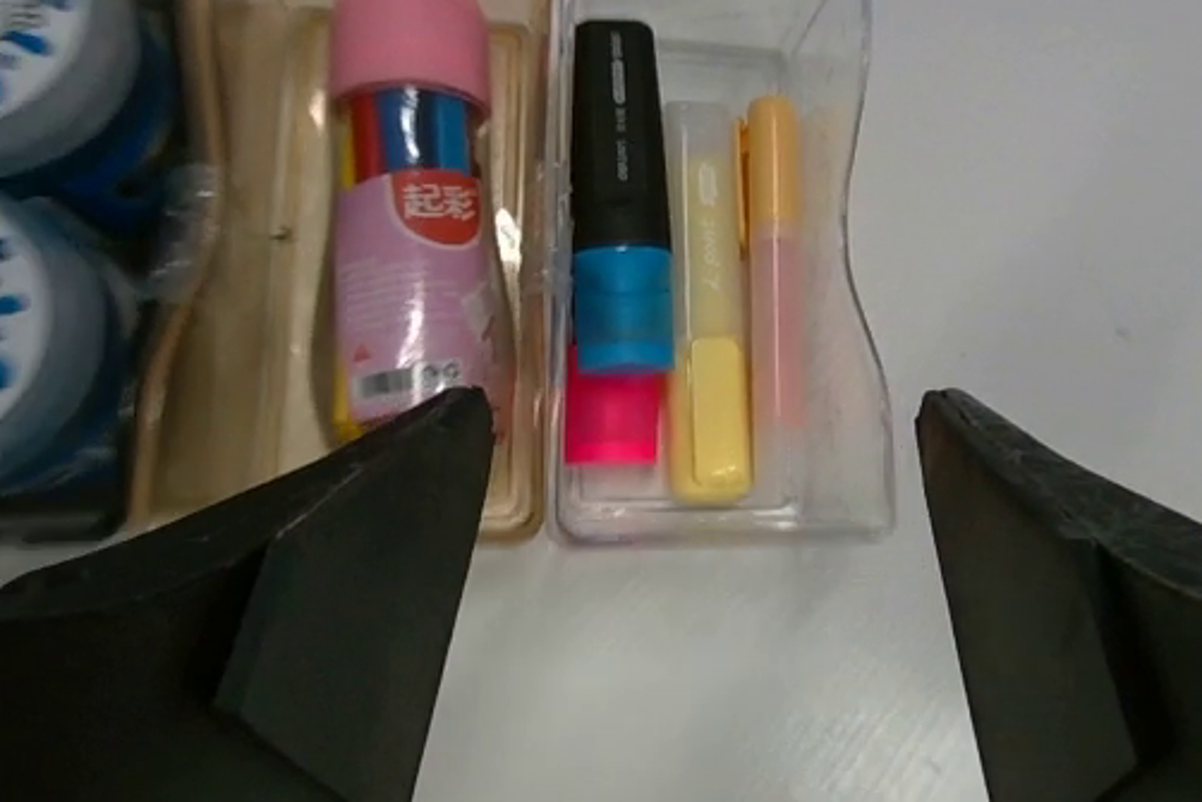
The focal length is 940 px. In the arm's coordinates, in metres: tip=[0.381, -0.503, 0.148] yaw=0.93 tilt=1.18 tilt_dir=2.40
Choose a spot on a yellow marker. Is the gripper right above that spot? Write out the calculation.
Yellow marker: pixel (709, 367)
Going straight down, the gripper lands at: (620, 482)
Error right in the picture ≈ 0.021 m
Error up in the picture ≈ 0.030 m
Picture right, in the arm's axes = (cos(yaw), sin(yaw)) = (cos(0.93), sin(0.93)) = (0.598, 0.802)
Picture up, in the arm's axes = (-sin(yaw), cos(yaw)) = (-0.802, 0.598)
Move = error right × picture right + error up × picture up = 0.021 × (0.598, 0.802) + 0.030 × (-0.802, 0.598) = (-0.012, 0.035) m
Goal = tip + move = (0.381, -0.503) + (-0.012, 0.035) = (0.369, -0.468) m
Distance to move = √((-0.012)² + 0.035²) = 0.037 m
Lined up (within 0.02 m)? 0.037 ≥ 0.02, so no
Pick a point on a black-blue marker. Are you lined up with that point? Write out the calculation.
Black-blue marker: pixel (616, 197)
Going straight down, the gripper lands at: (620, 482)
Error right in the picture ≈ -0.007 m
Error up in the picture ≈ 0.072 m
Picture right, in the arm's axes = (cos(yaw), sin(yaw)) = (cos(0.93), sin(0.93)) = (0.598, 0.802)
Picture up, in the arm's axes = (-sin(yaw), cos(yaw)) = (-0.802, 0.598)
Move = error right × picture right + error up × picture up = -0.007 × (0.598, 0.802) + 0.072 × (-0.802, 0.598) = (-0.062, 0.037) m
Goal = tip + move = (0.381, -0.503) + (-0.062, 0.037) = (0.319, -0.466) m
Distance to move = √((-0.062)² + 0.037²) = 0.072 m
Lined up (within 0.02 m)? 0.072 ≥ 0.02, so no
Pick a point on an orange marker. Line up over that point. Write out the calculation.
Orange marker: pixel (776, 269)
Going straight down, the gripper lands at: (620, 482)
Error right in the picture ≈ 0.043 m
Error up in the picture ≈ 0.062 m
Picture right, in the arm's axes = (cos(yaw), sin(yaw)) = (cos(0.93), sin(0.93)) = (0.598, 0.802)
Picture up, in the arm's axes = (-sin(yaw), cos(yaw)) = (-0.802, 0.598)
Move = error right × picture right + error up × picture up = 0.043 × (0.598, 0.802) + 0.062 × (-0.802, 0.598) = (-0.024, 0.072) m
Goal = tip + move = (0.381, -0.503) + (-0.024, 0.072) = (0.357, -0.431) m
Distance to move = √((-0.024)² + 0.072²) = 0.076 m
Already lined up (within 0.02 m)? 0.076 ≥ 0.02, so no
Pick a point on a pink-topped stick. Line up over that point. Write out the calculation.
Pink-topped stick: pixel (415, 221)
Going straight down, the gripper lands at: (620, 482)
Error right in the picture ≈ -0.057 m
Error up in the picture ≈ 0.058 m
Picture right, in the arm's axes = (cos(yaw), sin(yaw)) = (cos(0.93), sin(0.93)) = (0.598, 0.802)
Picture up, in the arm's axes = (-sin(yaw), cos(yaw)) = (-0.802, 0.598)
Move = error right × picture right + error up × picture up = -0.057 × (0.598, 0.802) + 0.058 × (-0.802, 0.598) = (-0.081, -0.011) m
Goal = tip + move = (0.381, -0.503) + (-0.081, -0.011) = (0.300, -0.514) m
Distance to move = √((-0.081)² + (-0.011)²) = 0.082 m
Already lined up (within 0.02 m)? 0.082 ≥ 0.02, so no
